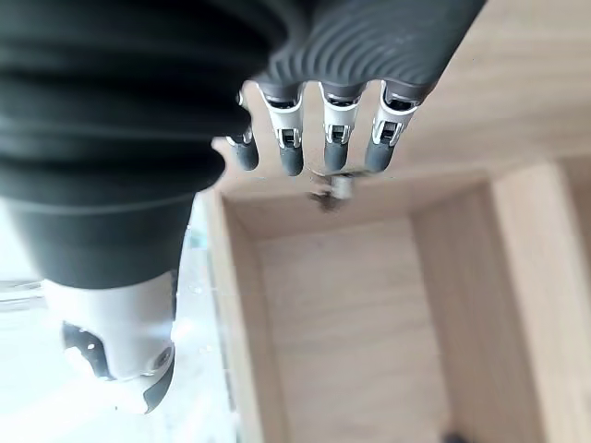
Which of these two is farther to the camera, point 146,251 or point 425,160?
point 425,160

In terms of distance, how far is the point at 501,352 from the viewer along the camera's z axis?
1.546ft

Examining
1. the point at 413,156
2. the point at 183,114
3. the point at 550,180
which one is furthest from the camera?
the point at 550,180

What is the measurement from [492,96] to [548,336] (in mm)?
366

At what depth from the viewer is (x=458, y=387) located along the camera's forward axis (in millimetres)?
594

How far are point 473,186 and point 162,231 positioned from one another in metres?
0.515

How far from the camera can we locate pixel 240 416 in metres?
0.259

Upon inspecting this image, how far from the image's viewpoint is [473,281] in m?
0.506

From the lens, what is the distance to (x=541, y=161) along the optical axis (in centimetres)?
35.7

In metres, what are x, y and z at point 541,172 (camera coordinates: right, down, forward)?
(0.326, -0.080, 0.359)

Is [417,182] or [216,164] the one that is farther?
[417,182]

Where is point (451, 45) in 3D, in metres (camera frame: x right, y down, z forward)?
(0.040, -0.044, 0.067)

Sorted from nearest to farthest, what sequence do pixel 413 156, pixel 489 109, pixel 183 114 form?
pixel 183 114 < pixel 489 109 < pixel 413 156

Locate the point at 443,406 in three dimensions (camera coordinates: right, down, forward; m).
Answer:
(0.361, 0.374, 0.639)

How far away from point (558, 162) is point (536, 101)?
193mm

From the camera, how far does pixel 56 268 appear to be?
0.219 ft

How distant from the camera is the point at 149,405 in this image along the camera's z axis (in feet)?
0.611

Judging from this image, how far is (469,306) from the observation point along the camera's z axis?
1.724 ft

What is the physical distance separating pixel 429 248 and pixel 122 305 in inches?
24.71

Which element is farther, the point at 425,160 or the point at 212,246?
the point at 425,160

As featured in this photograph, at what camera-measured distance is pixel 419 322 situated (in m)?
0.647

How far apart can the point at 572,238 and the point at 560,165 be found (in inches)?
3.53
